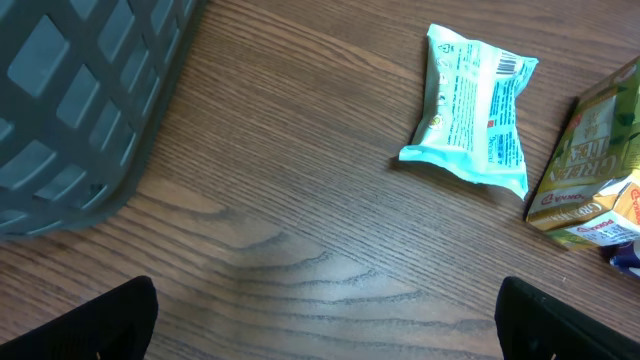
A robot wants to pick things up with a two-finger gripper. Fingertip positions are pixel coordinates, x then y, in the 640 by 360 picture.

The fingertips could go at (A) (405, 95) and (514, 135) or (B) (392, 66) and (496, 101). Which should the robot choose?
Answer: A

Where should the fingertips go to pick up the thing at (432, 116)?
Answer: [[411, 71], [517, 118]]

